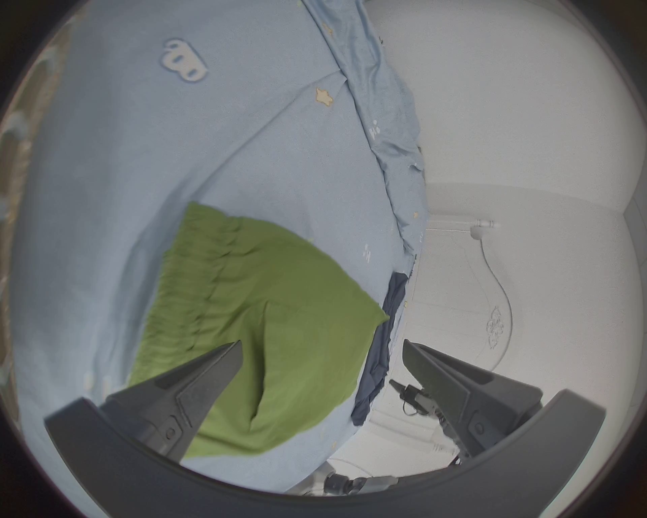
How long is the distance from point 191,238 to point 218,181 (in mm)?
50

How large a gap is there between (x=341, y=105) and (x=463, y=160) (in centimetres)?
151.2

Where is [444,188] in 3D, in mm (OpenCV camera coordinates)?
(1097, -639, 1317)

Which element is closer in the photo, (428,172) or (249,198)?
(249,198)

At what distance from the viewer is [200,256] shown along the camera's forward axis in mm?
107

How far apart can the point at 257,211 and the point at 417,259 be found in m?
1.16

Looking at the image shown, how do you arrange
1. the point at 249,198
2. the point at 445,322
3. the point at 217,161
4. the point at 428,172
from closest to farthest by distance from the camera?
the point at 217,161 → the point at 249,198 → the point at 445,322 → the point at 428,172

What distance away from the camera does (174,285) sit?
0.09 m

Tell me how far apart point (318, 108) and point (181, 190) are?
8.33 inches

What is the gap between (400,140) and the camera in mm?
386

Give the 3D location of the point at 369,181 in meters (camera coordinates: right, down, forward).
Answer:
(0.103, -0.172, 0.360)

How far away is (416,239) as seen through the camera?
71.9 cm

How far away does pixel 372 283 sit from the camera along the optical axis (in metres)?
0.44

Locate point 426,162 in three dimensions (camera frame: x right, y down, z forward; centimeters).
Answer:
(89.8, -84.4, 126.4)

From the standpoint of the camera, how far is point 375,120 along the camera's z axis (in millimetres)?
311

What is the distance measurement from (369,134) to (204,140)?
346 mm

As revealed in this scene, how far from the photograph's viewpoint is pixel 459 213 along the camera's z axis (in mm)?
1108

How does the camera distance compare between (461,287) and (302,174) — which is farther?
(461,287)

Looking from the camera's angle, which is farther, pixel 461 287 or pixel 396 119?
pixel 461 287

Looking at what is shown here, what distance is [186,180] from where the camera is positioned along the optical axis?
0.10 meters

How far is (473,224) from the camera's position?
0.97 m

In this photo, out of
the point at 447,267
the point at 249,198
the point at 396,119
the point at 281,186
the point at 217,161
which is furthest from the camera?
the point at 447,267

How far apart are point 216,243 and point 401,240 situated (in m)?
0.69
